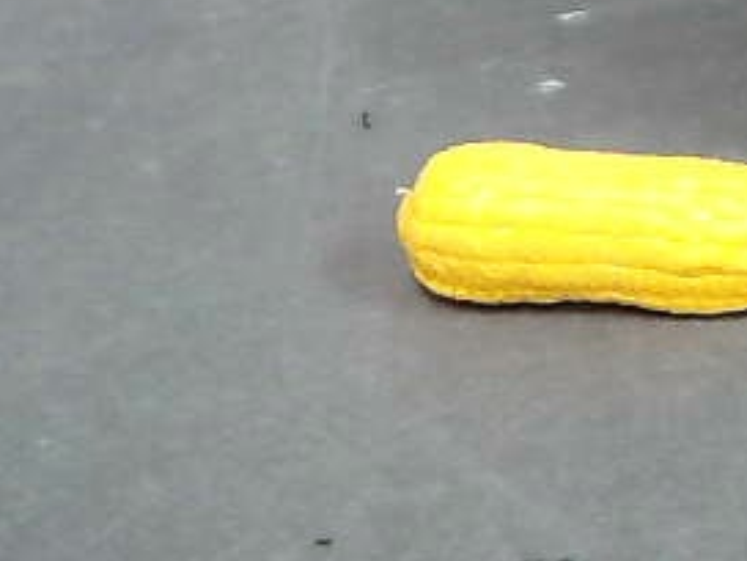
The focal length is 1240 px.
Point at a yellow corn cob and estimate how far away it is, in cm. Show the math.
Location: (503, 221)
Edges: (628, 304), (635, 156)
Size in pixels = √((635 − 628)² + (304 − 156)²) = 148 px
True size ≈ 4.3 cm
Depth = focal length × true size / size in pixels = 1240 × 4.3 / 148 = 36.0 cm
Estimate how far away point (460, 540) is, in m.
0.300
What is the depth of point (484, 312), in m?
0.380
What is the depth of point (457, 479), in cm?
31.8
